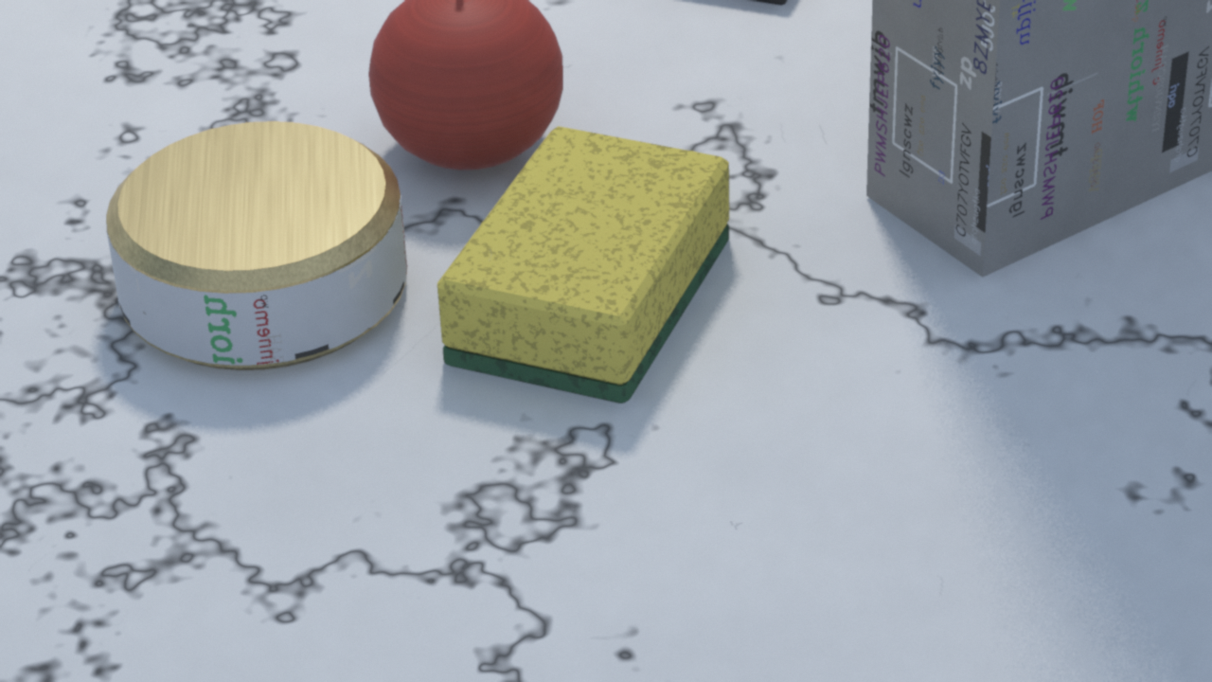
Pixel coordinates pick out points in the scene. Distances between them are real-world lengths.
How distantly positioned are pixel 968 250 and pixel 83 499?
26.5 cm

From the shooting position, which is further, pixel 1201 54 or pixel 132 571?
pixel 1201 54

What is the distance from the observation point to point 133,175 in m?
0.794

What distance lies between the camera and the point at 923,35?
77.8 cm

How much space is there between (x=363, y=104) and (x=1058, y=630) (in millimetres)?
320

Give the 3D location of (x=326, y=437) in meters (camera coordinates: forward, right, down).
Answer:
(0.749, -0.077, 0.026)

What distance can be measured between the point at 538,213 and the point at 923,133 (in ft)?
0.381

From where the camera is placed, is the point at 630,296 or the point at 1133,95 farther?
the point at 1133,95

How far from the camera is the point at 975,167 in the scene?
0.781 meters

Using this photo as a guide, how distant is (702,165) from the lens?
2.619 ft

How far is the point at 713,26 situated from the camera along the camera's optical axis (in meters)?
0.920

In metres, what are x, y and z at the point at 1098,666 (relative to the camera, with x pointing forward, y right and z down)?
(0.668, 0.121, 0.080)

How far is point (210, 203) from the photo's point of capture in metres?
0.781

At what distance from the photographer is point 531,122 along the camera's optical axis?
0.831 meters

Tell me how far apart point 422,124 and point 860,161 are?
13.8cm

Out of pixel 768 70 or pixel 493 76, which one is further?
pixel 768 70

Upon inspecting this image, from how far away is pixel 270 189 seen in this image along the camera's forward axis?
0.785m

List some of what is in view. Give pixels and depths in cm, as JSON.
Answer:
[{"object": "sponge", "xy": [585, 263], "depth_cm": 76.0}]
